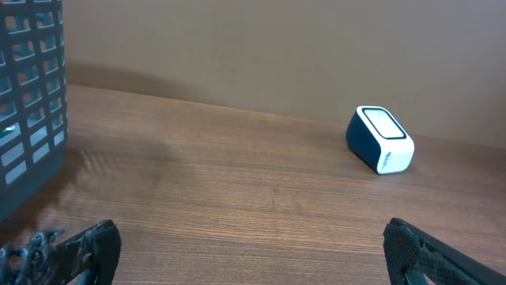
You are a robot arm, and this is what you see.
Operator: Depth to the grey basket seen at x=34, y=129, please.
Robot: 26.2 centimeters
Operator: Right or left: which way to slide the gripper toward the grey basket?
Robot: Left
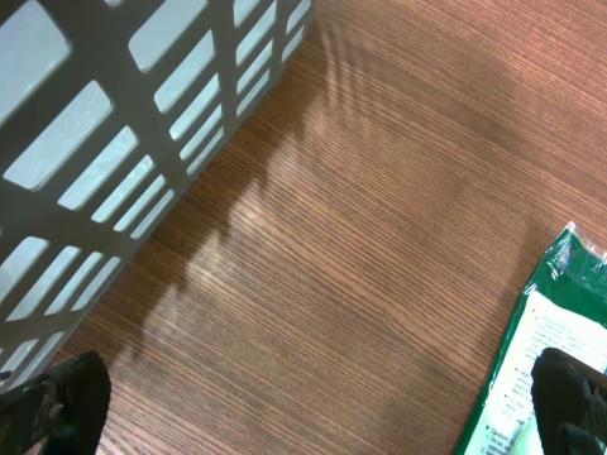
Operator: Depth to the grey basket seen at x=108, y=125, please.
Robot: 10.0 centimeters
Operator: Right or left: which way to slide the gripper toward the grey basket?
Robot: Left
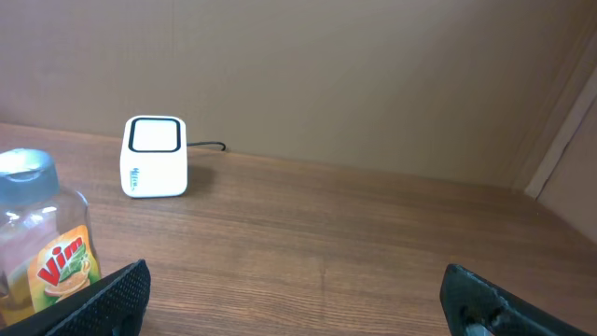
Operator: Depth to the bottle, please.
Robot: 19.9 centimeters
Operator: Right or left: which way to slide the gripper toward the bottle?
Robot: Left
